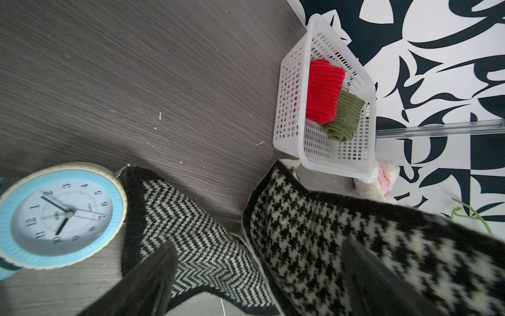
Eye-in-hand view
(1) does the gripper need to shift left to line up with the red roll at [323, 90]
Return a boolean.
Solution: false
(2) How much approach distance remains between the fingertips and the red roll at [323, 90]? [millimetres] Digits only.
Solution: 339
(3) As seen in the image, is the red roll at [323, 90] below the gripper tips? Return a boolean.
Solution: false
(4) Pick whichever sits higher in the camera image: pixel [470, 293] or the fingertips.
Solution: the fingertips
